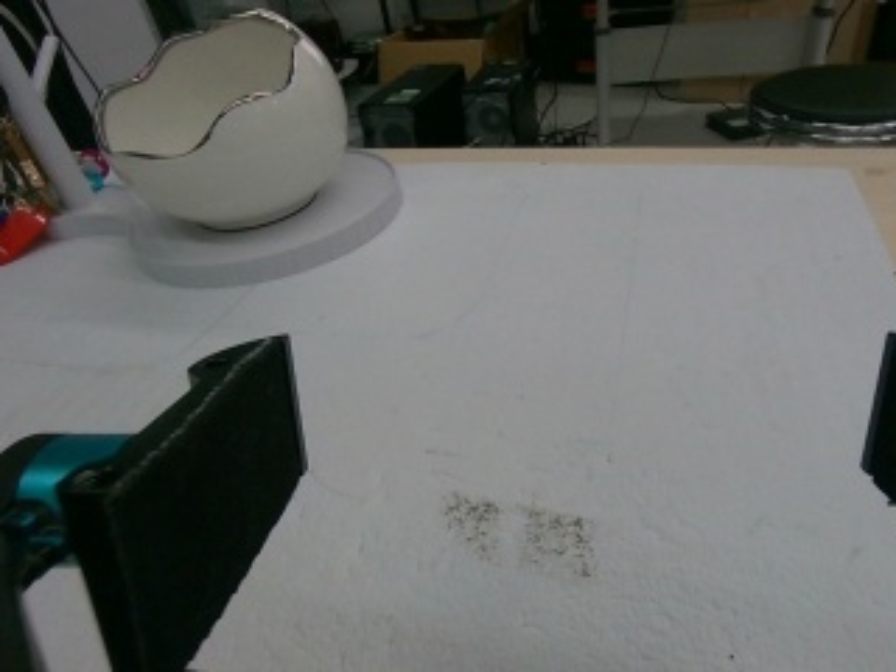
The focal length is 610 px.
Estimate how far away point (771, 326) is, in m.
0.26
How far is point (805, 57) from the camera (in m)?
1.68
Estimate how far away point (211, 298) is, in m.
0.33
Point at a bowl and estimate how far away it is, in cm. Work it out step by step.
Position in the image: (222, 138)
Edge pixels: (124, 179), (332, 75)
Apparent size = √((332 - 124)² + (179 - 75)²) = 233 px
True size ≈ 12.3 cm
Distance = focal length · true size / apparent size = 610 · 12.3 / 233 = 32.2 cm
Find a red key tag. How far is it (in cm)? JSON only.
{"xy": [26, 225], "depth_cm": 38.5}
